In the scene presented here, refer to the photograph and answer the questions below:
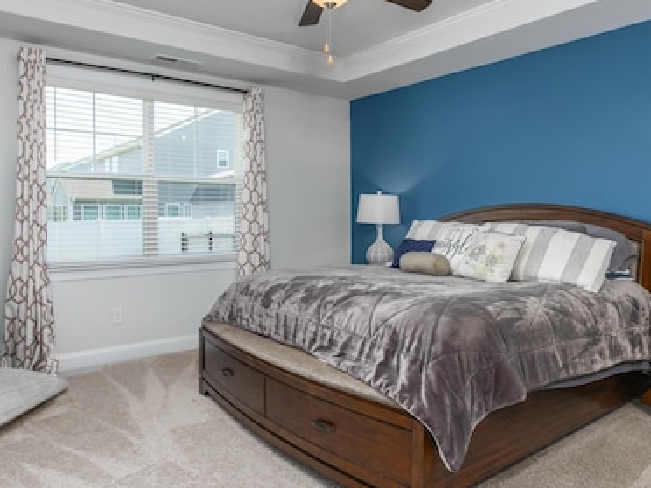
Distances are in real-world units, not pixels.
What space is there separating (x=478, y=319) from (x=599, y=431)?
131 centimetres

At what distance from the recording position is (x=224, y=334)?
9.73 ft

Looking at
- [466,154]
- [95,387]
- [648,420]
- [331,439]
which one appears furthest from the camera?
[466,154]

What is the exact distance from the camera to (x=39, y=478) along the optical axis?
7.38ft

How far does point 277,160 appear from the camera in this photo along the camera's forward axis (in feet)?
16.4

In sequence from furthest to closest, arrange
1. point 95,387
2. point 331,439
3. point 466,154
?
point 466,154 → point 95,387 → point 331,439

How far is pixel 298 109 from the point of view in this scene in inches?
203

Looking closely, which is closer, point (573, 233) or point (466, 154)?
point (573, 233)

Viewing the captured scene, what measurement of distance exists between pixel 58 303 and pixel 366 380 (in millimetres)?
2844

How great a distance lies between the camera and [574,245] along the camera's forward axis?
306 centimetres

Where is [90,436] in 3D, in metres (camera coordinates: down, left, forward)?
(0.98, 1.20, 2.67)

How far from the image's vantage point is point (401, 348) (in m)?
1.95

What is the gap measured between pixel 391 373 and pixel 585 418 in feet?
4.48

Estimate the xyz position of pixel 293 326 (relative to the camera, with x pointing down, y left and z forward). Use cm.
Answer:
(40, 16, 255)

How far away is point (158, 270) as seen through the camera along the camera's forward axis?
4.37 meters

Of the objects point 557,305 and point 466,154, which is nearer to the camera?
point 557,305

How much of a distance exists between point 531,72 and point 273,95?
227 centimetres

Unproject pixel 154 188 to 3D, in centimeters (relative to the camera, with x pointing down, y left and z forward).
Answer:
(-46, 141, 434)

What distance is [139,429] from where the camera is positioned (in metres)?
2.77

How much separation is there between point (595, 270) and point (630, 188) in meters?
0.94

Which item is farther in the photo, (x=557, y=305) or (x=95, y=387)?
(x=95, y=387)

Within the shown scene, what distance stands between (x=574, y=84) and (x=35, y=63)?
3778 millimetres

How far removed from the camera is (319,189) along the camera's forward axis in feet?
17.5
